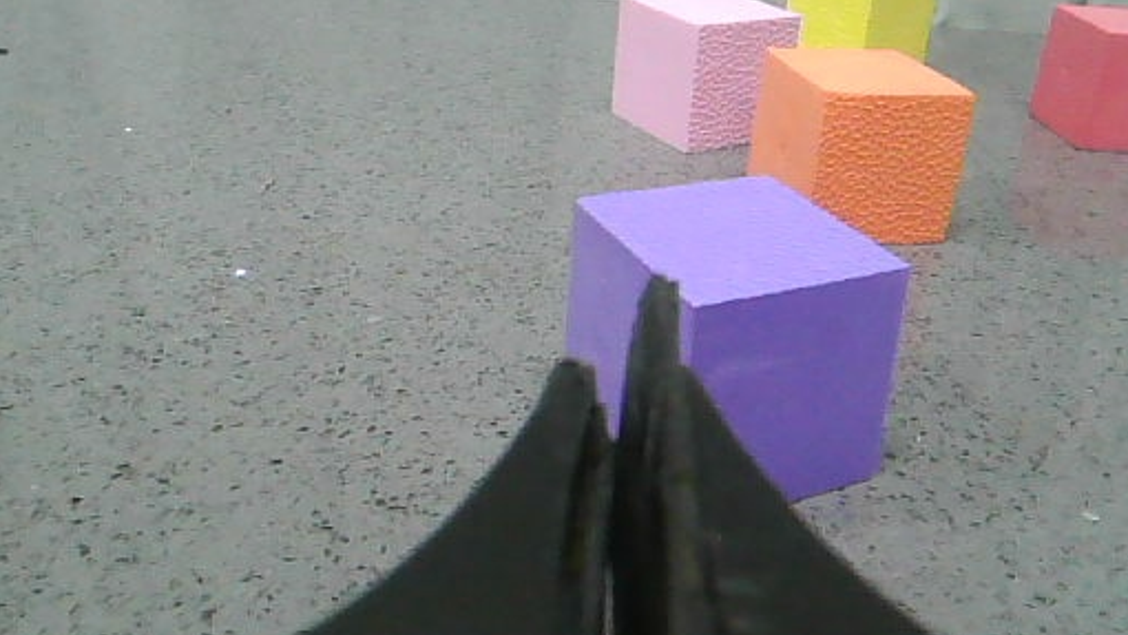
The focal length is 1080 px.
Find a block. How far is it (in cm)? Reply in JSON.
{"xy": [792, 299], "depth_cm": 23.7}
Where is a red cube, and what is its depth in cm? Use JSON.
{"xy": [1126, 78], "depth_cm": 52.6}
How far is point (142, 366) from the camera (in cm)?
29.2
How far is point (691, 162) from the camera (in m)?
0.48
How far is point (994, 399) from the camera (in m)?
0.31
